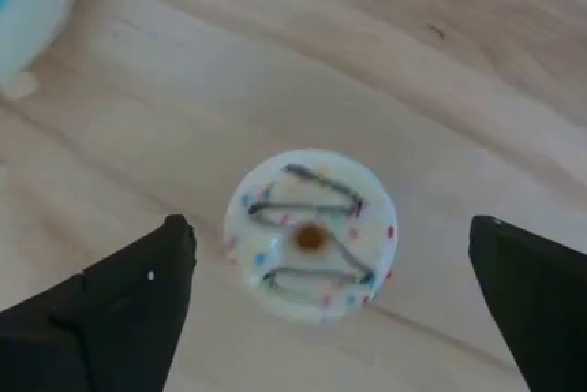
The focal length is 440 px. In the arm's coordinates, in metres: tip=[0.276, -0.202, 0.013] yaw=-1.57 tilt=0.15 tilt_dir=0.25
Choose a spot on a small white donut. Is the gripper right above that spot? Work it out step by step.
Small white donut: pixel (311, 237)
Where the gripper would land: (333, 224)
Gap right in the picture: about -0.005 m
Gap up in the picture: about -0.004 m
Picture right, in the arm's axes = (cos(yaw), sin(yaw)) = (cos(-1.57), sin(-1.57)) = (0.001, -1.000)
Picture up, in the arm's axes = (-sin(yaw), cos(yaw)) = (1.000, 0.001)
Move = gap right * picture right + gap up * picture up = -0.005 * (0.001, -1.000) + (-0.004) * (1.000, 0.001) = (-0.004, 0.005) m
New position = tip + move = (0.276, -0.202) + (-0.004, 0.005) = (0.272, -0.197) m
Length of the move = sqrt((-0.004)^2 + 0.005^2) = 0.006 m
Lined up (within 0.02 m)? 0.006 < 0.02, so yes
